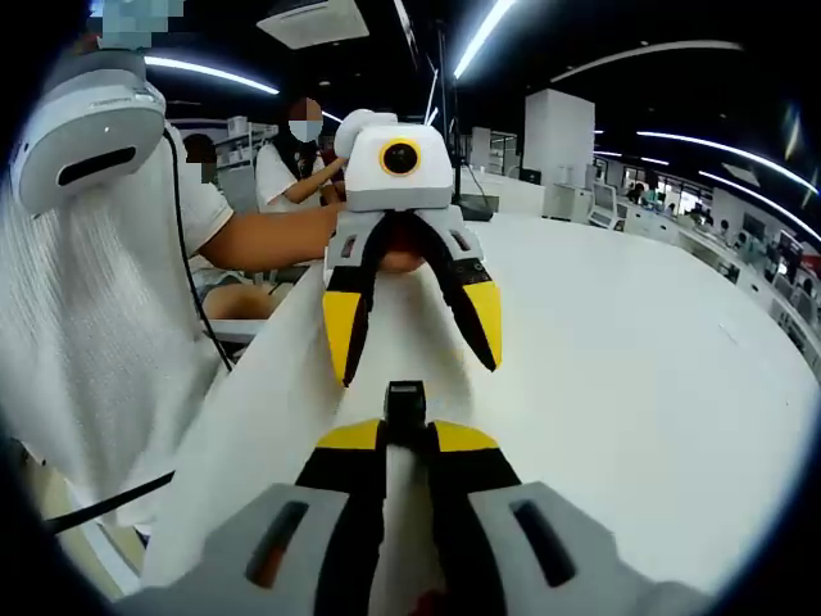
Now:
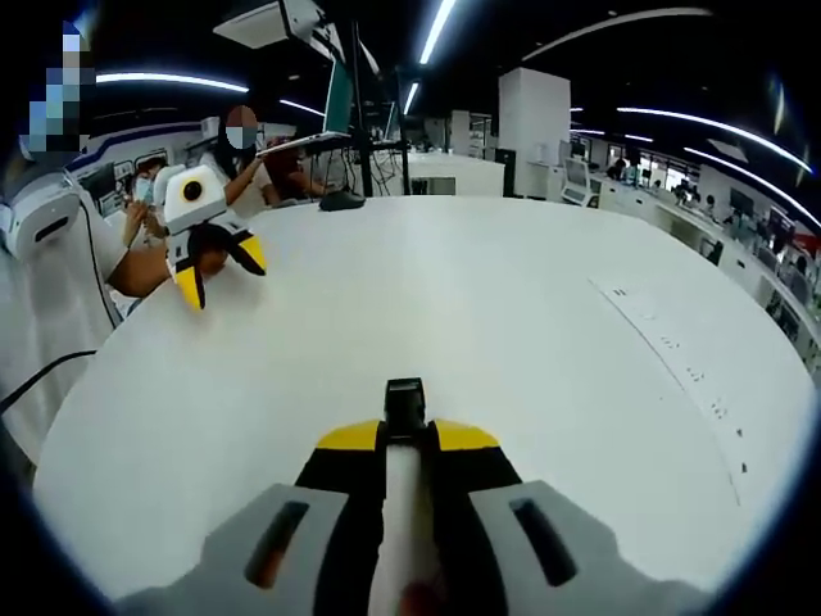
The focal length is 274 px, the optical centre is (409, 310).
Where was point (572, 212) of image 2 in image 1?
[642, 242]
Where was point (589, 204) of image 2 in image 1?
[615, 228]
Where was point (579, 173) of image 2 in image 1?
[605, 197]
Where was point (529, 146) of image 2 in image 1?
[554, 168]
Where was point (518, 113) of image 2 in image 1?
[545, 134]
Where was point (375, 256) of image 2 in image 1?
[560, 269]
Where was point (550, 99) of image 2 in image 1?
[576, 121]
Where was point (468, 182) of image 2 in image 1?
[510, 202]
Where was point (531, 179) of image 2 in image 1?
[556, 200]
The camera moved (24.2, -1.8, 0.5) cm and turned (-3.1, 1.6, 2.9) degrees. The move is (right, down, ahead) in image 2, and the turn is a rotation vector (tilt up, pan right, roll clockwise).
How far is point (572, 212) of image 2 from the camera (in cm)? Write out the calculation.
In image 1: (642, 242)
Lens distortion: too large to triangulate
Depth ≈ 54.9 cm
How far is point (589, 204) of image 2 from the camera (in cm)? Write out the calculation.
In image 1: (615, 228)
Lens distortion: too large to triangulate
Depth ≈ 239.4 cm
